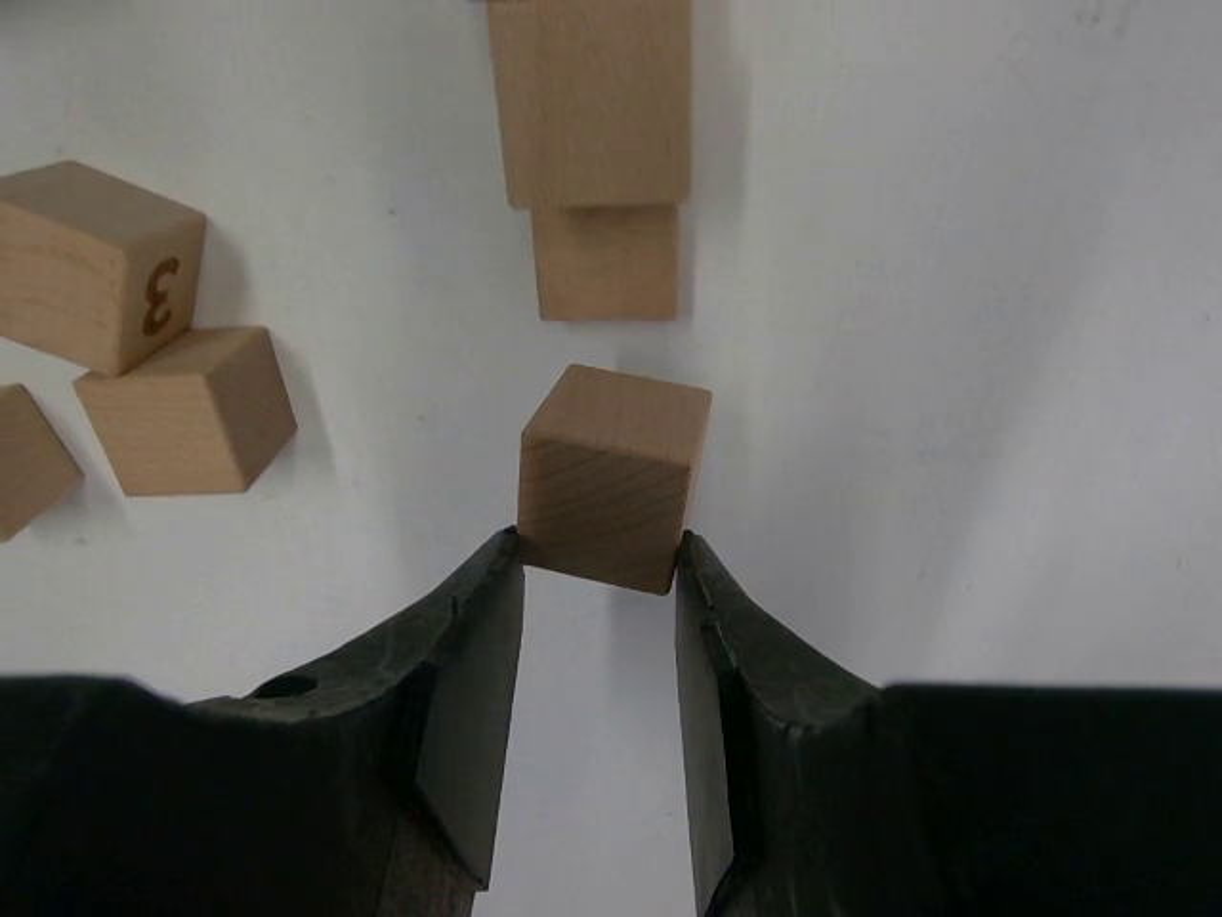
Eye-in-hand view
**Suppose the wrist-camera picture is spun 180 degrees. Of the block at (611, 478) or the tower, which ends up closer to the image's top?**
the block

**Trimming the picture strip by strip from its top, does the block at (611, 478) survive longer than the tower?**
yes

